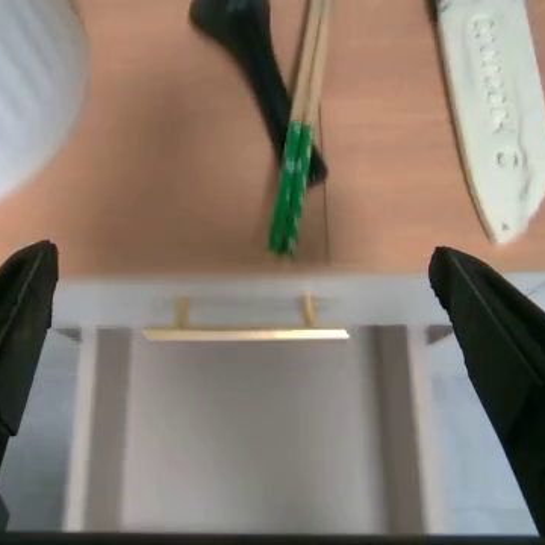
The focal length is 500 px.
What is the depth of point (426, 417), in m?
0.464
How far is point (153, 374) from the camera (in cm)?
63.8
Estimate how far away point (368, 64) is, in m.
0.281
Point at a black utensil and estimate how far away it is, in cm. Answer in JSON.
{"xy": [235, 31], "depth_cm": 26.8}
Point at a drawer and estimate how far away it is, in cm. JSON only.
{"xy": [265, 438], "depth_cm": 60.6}
